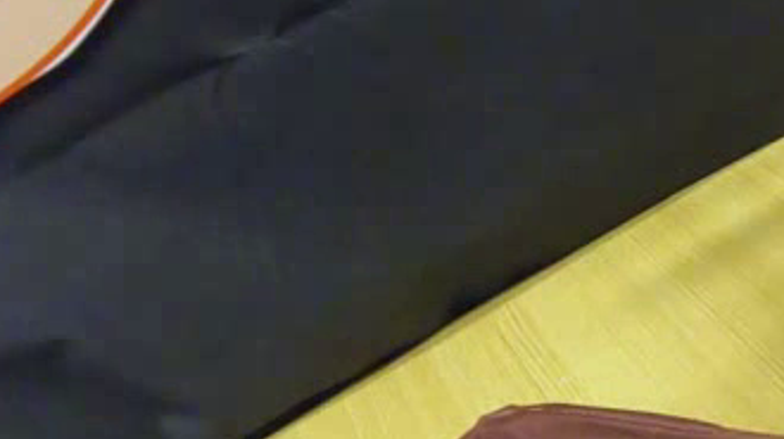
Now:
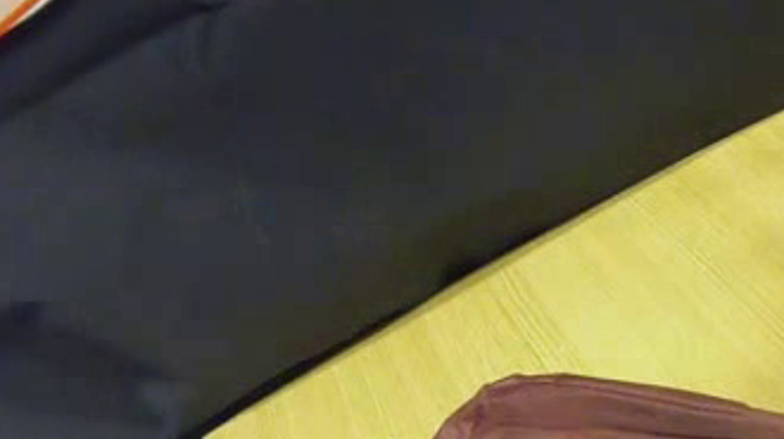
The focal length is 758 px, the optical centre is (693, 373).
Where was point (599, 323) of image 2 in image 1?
[597, 355]
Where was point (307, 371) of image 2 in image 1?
[320, 404]
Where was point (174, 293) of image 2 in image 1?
[193, 330]
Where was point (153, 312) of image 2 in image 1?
[173, 348]
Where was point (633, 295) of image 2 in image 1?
[627, 327]
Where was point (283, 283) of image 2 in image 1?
[297, 320]
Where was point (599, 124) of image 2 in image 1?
[592, 164]
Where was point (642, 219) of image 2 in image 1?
[637, 252]
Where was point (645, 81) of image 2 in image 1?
[634, 122]
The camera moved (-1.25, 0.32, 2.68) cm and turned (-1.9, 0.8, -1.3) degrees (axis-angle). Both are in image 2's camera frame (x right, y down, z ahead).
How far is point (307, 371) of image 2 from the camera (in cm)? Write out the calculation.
Same point in image 1: (320, 404)
Lens distortion: too large to triangulate
Depth ≈ 55.1 cm
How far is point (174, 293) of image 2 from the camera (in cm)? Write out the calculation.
Same point in image 1: (193, 330)
Lens distortion: too large to triangulate
Depth ≈ 41.2 cm
